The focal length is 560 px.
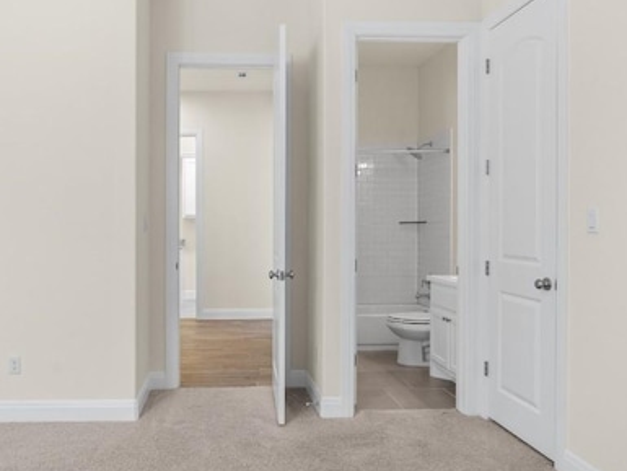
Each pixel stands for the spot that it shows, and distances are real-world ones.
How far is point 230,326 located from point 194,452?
3548mm

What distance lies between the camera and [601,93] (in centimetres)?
245

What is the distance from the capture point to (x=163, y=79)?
373 centimetres

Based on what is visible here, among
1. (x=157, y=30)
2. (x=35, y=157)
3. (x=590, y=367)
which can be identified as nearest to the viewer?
(x=590, y=367)

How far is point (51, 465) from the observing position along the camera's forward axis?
96.7 inches

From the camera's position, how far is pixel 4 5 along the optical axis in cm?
299

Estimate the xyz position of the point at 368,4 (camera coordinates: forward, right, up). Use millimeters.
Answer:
(3327, 309, 1349)

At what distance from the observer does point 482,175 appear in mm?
3357

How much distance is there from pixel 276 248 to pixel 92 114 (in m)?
1.34

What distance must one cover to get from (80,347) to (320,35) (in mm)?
2332

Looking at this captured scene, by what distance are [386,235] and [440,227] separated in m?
0.61

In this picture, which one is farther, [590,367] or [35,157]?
[35,157]

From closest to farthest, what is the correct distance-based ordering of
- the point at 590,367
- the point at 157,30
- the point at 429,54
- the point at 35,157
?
the point at 590,367, the point at 35,157, the point at 157,30, the point at 429,54

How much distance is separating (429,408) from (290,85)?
233 cm

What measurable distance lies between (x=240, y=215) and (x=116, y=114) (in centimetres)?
369

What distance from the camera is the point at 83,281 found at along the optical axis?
308cm

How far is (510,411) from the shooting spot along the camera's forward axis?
124 inches

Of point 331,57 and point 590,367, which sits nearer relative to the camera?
point 590,367

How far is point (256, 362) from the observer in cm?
463

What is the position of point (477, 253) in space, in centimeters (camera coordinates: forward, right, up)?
(339, 93, -10)

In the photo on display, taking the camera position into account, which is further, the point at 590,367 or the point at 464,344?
the point at 464,344

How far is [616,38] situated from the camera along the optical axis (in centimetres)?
238

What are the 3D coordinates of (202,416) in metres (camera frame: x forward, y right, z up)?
(3.23, -0.66, -1.07)
